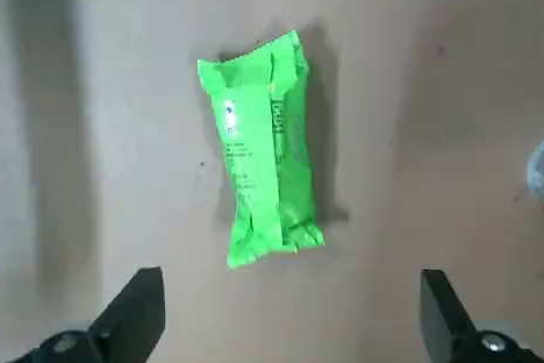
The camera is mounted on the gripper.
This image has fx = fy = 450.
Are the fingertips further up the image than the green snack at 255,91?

No.

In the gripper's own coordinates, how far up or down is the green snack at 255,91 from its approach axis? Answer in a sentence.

The up/down move of the end effector in its own frame that lines it up with the green snack at 255,91 is 5.9 cm up.

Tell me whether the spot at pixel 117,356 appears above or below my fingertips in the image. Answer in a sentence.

In the image, the spot at pixel 117,356 is below the fingertips.

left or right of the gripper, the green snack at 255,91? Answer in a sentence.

Relative to the end effector, the green snack at 255,91 falls on the left.

